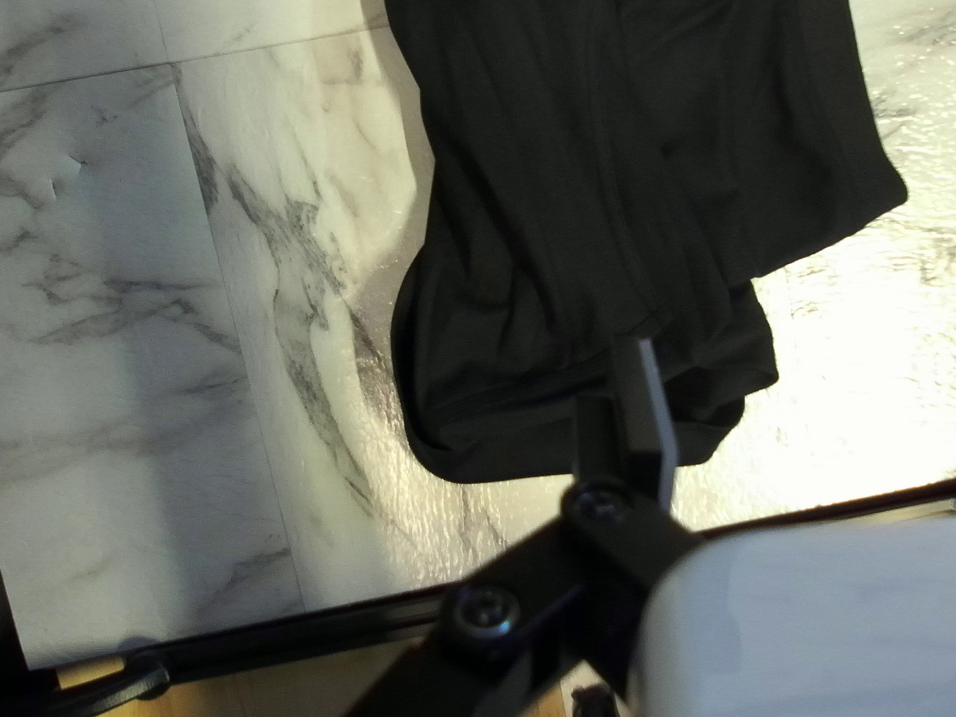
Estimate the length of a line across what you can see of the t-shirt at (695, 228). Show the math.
Physical size ≈ 23.9 cm
Edge pixels: (426, 235), (864, 225)
Size in pixels = sqrt((864 - 426)^2 + (235 - 225)^2) = 438 px
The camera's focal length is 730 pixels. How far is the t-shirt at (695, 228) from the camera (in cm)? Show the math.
Depth = focal length * physical size / size in pixels = 730 * 23.9 / 438 = 39.8 cm
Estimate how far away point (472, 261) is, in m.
0.370
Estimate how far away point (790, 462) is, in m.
0.430
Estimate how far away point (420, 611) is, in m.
0.415
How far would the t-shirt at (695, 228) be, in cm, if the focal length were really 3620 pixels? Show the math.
Depth = focal length * physical size / size in pixels = 3620 * 23.9 / 438 = 197.5 cm
